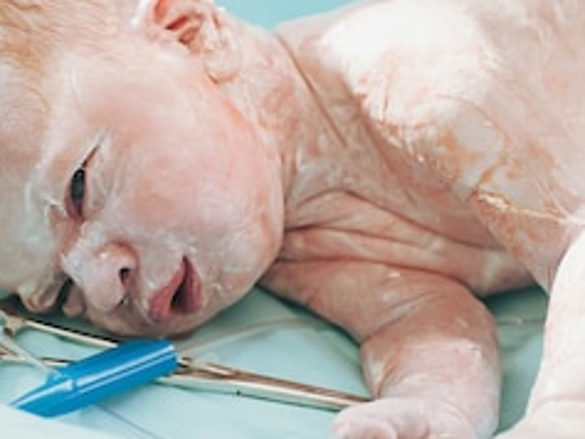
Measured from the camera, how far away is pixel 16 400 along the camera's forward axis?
78cm

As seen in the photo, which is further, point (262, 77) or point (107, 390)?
point (262, 77)

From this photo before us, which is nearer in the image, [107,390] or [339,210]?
[107,390]

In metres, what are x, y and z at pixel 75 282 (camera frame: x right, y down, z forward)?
(-0.11, 0.03, 0.86)

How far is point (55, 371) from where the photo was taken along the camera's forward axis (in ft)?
2.67

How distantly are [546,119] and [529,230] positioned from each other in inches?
3.2

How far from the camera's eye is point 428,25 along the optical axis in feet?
3.03

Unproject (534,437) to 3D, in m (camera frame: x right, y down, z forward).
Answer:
(0.10, 0.09, 0.65)

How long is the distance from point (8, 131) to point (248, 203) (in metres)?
0.13

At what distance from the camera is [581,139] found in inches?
36.6

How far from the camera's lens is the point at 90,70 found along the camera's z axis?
87 centimetres

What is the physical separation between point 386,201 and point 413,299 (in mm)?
76

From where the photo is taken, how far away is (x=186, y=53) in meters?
0.91

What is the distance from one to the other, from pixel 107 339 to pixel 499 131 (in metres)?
0.24

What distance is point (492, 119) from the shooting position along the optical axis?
2.80 feet

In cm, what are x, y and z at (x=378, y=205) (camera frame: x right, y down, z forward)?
(5, -1, 96)

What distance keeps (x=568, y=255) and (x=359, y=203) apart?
0.19 m

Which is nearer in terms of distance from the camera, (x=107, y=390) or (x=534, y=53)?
(x=107, y=390)

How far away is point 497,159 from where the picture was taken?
84 centimetres

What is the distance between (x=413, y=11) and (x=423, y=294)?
166 millimetres

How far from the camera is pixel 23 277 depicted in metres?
0.88
